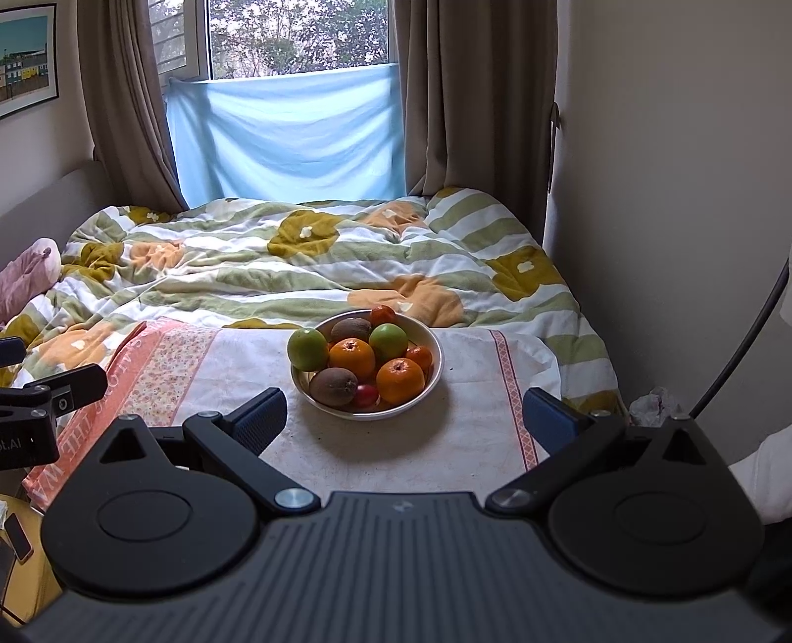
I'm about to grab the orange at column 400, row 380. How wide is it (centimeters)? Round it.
6 centimeters or so.
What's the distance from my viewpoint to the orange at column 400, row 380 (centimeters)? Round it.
The orange at column 400, row 380 sits about 42 centimeters away.
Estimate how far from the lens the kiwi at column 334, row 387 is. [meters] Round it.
It's 0.40 meters away.
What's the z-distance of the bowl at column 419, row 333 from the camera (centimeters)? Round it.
Close to 52 centimeters.
